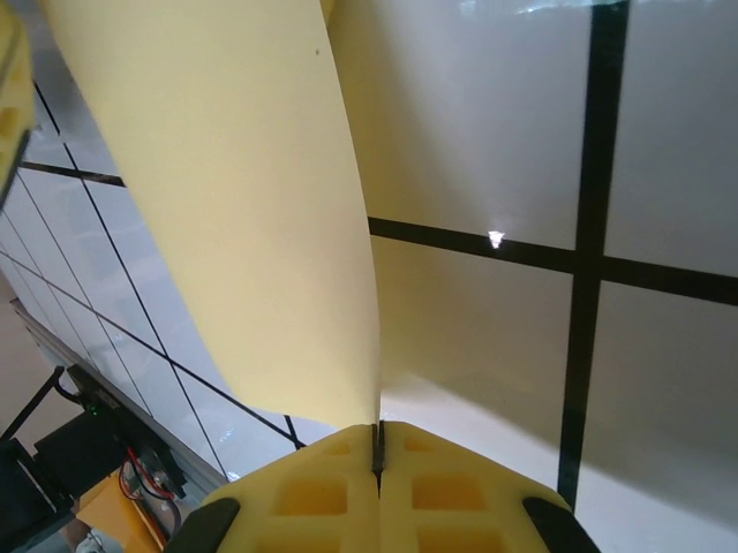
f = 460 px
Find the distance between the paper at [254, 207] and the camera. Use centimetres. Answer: About 10.6 cm.
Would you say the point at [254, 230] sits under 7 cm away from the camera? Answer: No.
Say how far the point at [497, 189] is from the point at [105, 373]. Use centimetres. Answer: About 42.4 cm.
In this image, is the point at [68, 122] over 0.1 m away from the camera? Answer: Yes.
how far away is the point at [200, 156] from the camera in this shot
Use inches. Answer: About 4.3 in.
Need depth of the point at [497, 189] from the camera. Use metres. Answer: About 0.070 m.
